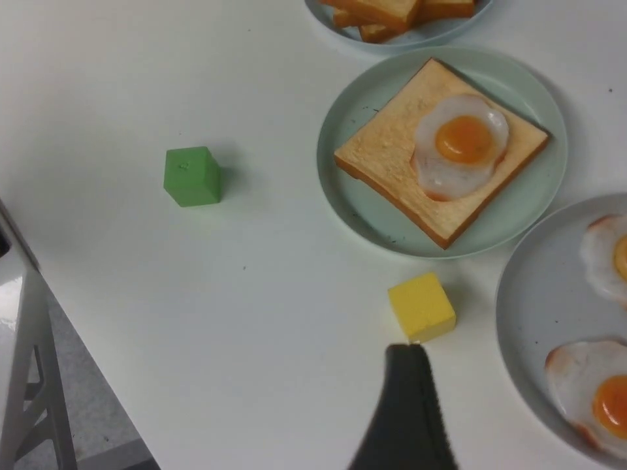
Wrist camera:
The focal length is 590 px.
Prompt: Camera-to-pixel (555, 212) range?
Response: From where the picture was taken, pixel (555, 212) is about 41.4 cm away.

Prompt: At what distance from the camera does pixel (5, 95) appear?
Response: Pixel (5, 95) sits 60.1 cm from the camera.

Prompt: Tell me how far it is between pixel (196, 280) and pixel (555, 212).
Response: The 3D distance between pixel (196, 280) and pixel (555, 212) comes to 27.4 cm.

Prompt: Of the two, pixel (460, 399) and pixel (196, 280), which one is farther back?
Response: Measured from the camera, the farther of pixel (460, 399) and pixel (196, 280) is pixel (196, 280).

Prompt: I need to know which is nearer the camera, pixel (570, 171) or pixel (202, 64).
Response: For pixel (570, 171) versus pixel (202, 64), closer to the camera is pixel (570, 171).

